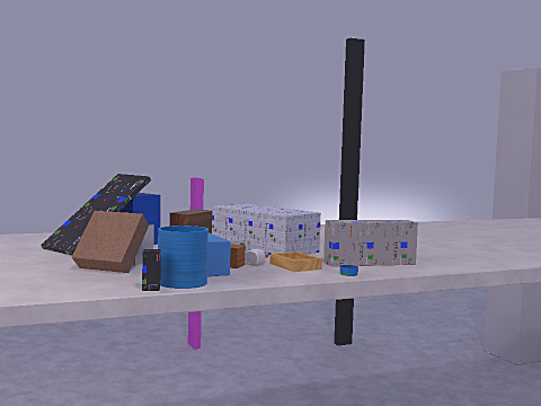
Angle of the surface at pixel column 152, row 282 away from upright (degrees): 0
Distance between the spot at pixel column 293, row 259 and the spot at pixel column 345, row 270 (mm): 91
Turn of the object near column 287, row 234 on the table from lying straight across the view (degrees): 43
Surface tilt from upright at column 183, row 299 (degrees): 2
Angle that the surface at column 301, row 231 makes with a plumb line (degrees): 0
